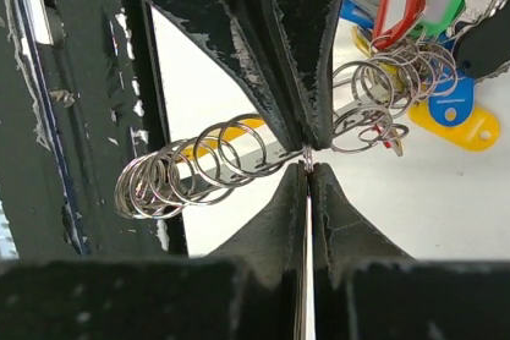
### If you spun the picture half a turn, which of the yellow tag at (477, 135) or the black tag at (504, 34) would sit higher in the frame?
the yellow tag

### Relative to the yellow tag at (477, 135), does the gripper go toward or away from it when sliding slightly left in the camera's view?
away from

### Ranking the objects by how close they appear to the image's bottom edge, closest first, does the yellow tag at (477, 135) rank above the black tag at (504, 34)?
yes

